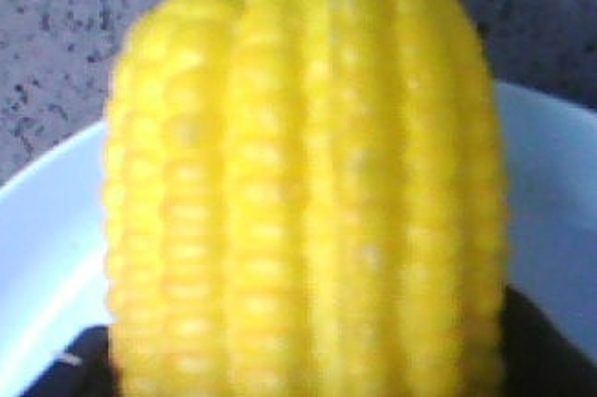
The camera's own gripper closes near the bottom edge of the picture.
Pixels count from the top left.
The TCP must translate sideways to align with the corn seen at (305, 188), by 0.002 m to the left.
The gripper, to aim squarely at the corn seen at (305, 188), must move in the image up.
